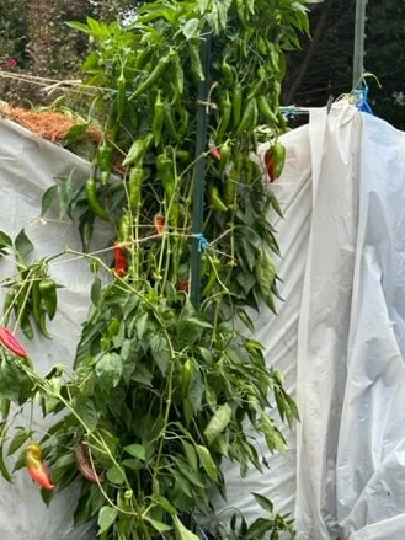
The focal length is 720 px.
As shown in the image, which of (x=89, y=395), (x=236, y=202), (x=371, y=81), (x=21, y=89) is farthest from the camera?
(x=371, y=81)

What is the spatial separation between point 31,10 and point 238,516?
316 cm

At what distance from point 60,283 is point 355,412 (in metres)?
1.20

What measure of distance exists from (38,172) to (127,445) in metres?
0.99

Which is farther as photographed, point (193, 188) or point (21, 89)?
point (21, 89)

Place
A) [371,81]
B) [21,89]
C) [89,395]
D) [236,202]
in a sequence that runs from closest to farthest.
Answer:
[89,395] → [236,202] → [21,89] → [371,81]

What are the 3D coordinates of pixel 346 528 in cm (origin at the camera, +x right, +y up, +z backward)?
(54, -97, -270)

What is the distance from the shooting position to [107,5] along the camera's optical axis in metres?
4.71

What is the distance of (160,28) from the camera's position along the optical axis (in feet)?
7.59

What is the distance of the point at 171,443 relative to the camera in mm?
2323

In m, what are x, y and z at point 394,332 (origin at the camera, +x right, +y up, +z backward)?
(0.75, -0.25, -2.84)

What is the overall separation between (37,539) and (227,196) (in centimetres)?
132

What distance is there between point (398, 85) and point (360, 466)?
5.92 meters

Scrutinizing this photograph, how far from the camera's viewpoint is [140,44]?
7.90 feet

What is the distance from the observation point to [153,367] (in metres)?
2.19

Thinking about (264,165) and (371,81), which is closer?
(264,165)

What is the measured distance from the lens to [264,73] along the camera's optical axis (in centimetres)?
239

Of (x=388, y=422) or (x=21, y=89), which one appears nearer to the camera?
(x=388, y=422)

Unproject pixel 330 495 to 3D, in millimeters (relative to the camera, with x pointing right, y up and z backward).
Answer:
(493, -868, -2772)

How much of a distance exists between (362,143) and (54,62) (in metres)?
2.16

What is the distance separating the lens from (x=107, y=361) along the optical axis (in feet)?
6.78

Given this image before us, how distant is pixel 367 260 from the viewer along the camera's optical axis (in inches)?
110

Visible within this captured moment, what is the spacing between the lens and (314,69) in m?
7.41
